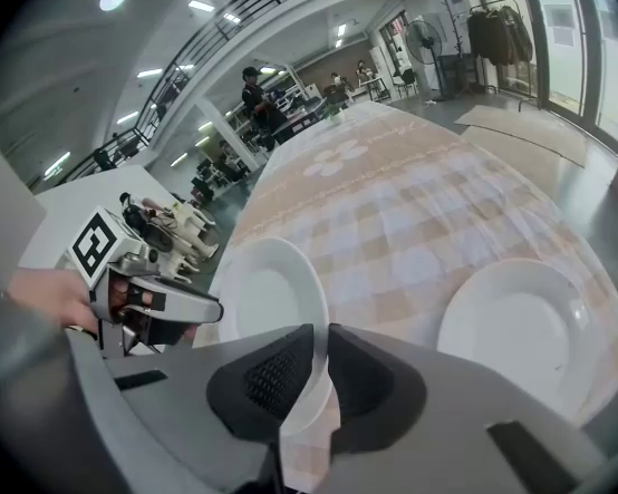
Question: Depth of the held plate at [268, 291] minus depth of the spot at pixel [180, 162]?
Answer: -3.80 metres

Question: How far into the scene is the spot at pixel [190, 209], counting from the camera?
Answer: 2.74 metres

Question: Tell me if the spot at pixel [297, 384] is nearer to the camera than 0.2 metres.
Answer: Yes

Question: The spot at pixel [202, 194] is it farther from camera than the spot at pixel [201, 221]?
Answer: Yes

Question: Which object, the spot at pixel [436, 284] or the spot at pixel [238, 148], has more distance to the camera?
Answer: The spot at pixel [238, 148]

